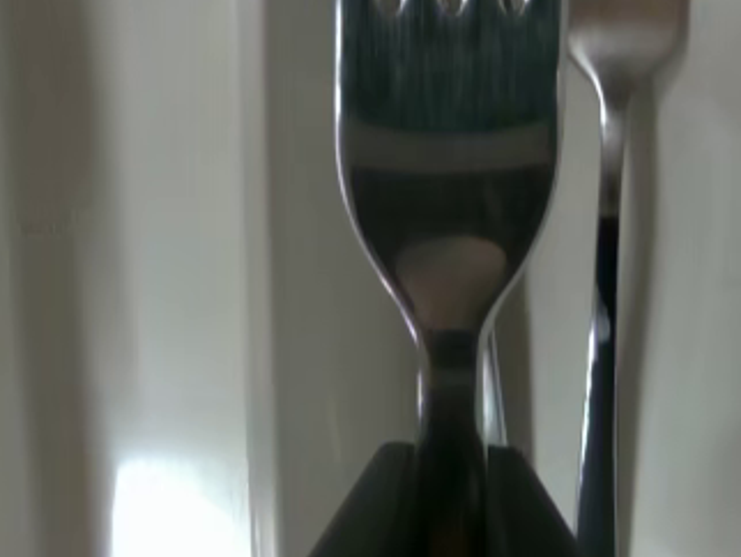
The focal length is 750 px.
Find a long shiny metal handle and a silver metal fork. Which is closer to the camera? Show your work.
Long shiny metal handle: pixel (597, 532), depth ≈ 16.3 cm
Silver metal fork: pixel (447, 58), depth ≈ 8.4 cm
Depths: 8.4 < 16.3
Closer to the camera: silver metal fork
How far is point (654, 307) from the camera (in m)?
0.156
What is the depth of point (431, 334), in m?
0.088
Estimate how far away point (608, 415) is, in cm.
15.9
